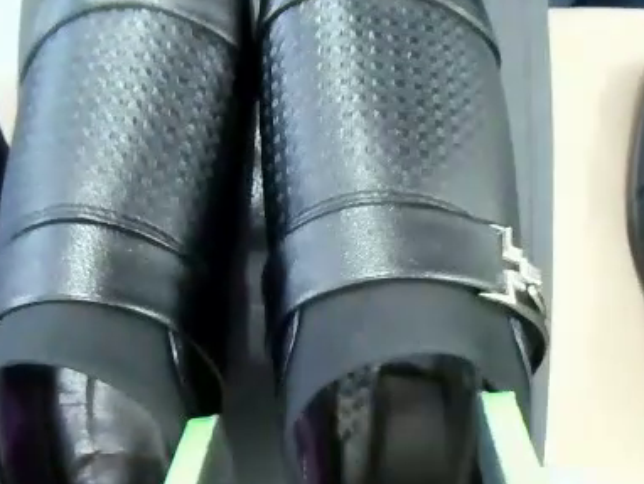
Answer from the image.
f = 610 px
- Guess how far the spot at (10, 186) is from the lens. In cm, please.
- 16.3 centimeters
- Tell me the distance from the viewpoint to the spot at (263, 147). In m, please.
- 0.181 meters
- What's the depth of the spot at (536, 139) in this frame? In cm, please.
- 22.7 centimeters
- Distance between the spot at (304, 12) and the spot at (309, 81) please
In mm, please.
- 24 millimeters
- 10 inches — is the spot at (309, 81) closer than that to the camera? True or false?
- true
